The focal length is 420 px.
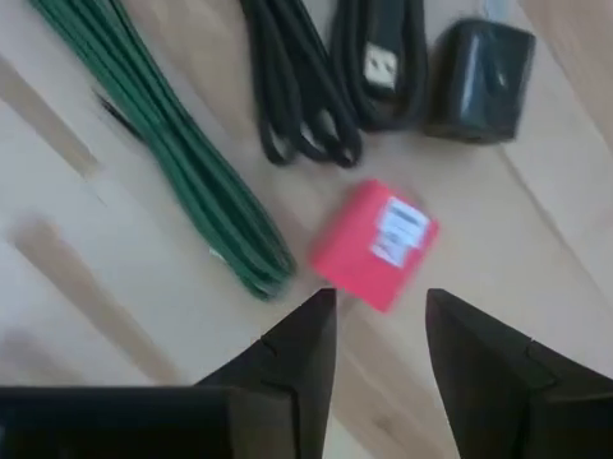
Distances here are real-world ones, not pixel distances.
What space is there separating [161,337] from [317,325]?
0.363 ft

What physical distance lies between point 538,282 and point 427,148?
0.083 metres

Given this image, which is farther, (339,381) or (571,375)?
(339,381)

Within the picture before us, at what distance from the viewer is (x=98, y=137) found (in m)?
0.162

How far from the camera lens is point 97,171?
0.534ft

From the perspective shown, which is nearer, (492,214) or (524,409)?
(524,409)

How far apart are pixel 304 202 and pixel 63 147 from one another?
0.091 m

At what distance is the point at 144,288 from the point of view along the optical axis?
6.63 inches

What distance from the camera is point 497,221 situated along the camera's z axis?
18.0cm

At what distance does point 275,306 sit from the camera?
0.569ft

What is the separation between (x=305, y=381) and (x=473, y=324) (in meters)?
0.037

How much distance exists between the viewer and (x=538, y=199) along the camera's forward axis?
18.1cm

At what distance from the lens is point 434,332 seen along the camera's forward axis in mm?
95

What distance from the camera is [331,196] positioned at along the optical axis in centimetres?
17.2

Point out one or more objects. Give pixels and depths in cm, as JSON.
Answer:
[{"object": "boxy pink charger", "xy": [374, 242], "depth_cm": 13.9}]

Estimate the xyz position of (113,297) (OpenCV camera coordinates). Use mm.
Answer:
(-74, 26, 168)

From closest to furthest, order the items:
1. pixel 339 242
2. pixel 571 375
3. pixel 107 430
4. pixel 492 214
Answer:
pixel 107 430, pixel 571 375, pixel 339 242, pixel 492 214

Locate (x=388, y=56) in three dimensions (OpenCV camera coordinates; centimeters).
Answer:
(2.9, -6.1, 14.5)
